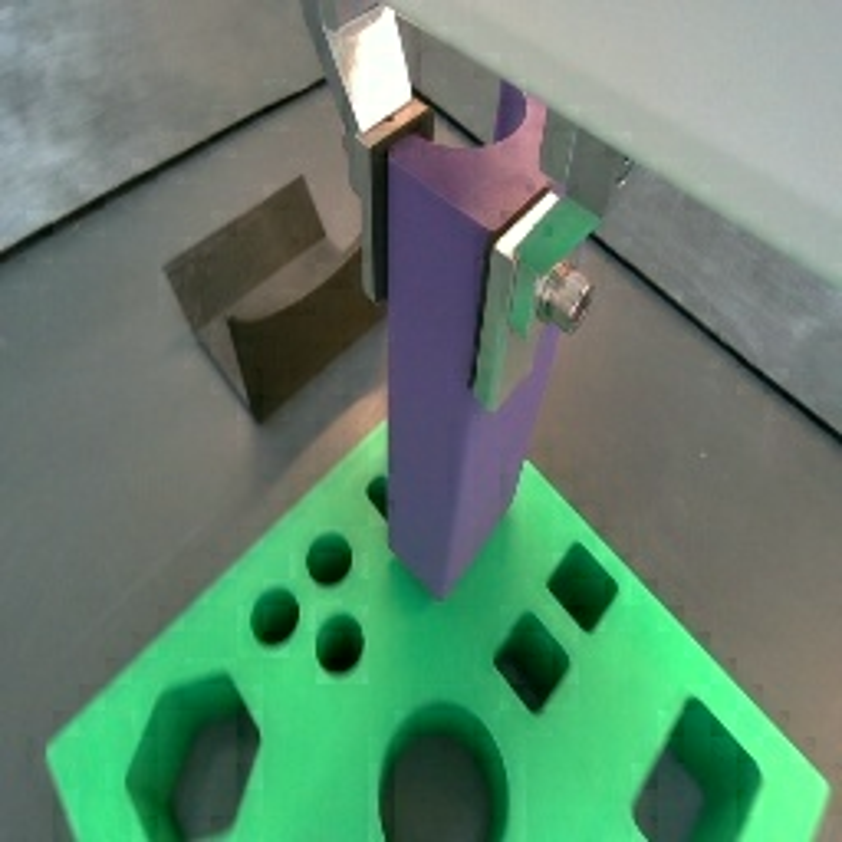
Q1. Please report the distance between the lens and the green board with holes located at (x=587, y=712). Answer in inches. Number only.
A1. 8.6

